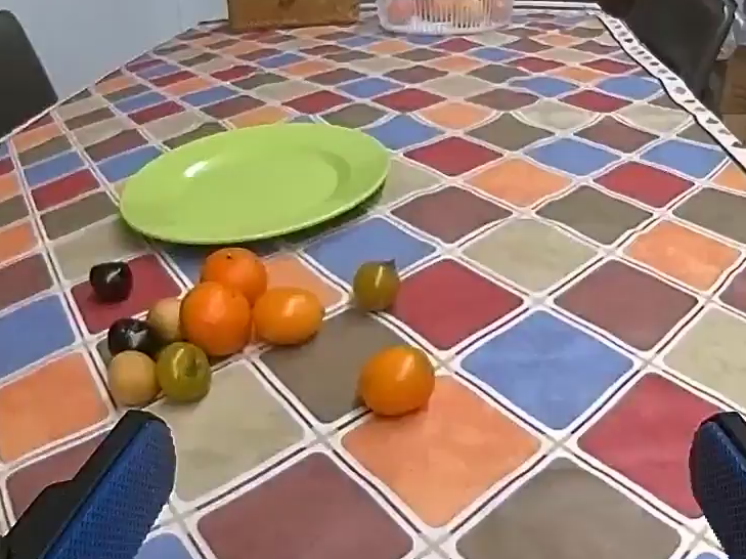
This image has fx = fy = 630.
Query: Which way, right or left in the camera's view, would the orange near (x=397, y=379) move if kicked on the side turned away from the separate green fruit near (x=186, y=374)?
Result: left
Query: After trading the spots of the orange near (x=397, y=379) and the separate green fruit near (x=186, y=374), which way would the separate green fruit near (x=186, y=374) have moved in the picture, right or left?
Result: right
